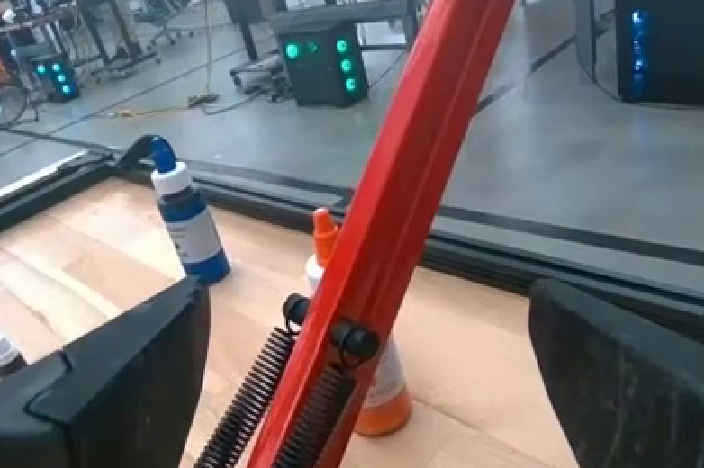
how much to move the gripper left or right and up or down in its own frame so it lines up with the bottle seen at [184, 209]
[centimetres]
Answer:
left by 11.2 centimetres, down by 9.1 centimetres
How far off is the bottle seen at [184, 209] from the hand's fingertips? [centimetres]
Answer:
34.2 centimetres
